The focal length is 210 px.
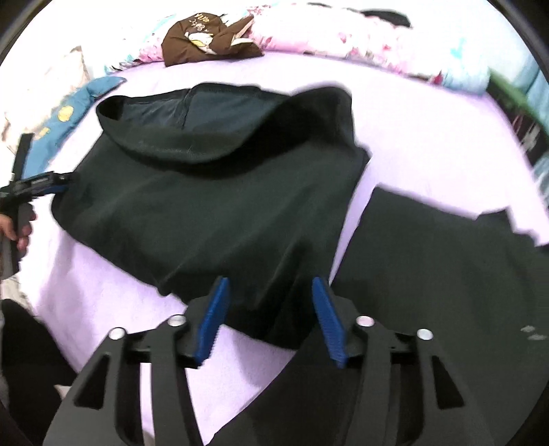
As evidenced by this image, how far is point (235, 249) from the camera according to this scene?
0.652 ft

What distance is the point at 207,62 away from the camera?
555mm

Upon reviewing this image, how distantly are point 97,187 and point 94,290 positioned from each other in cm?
18.7

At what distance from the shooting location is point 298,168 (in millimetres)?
239

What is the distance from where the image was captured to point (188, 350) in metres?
0.061

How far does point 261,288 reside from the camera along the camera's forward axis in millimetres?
183

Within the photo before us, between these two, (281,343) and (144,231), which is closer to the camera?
(281,343)

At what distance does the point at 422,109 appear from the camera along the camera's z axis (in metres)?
0.357

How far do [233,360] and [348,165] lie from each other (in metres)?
0.252

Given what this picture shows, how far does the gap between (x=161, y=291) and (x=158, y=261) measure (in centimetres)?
3.5

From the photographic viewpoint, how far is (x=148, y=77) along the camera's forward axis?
58.6cm

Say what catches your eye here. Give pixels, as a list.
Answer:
- brown cloth (209, 38)

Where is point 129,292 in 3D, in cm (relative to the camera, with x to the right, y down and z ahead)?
(-18.9, 8.4, 23.1)

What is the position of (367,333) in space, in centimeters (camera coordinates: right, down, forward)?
(3.5, 3.7, 6.3)

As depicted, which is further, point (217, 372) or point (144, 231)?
point (144, 231)

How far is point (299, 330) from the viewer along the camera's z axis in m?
0.172

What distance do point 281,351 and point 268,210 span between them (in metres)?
0.146

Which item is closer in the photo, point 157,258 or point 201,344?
point 201,344
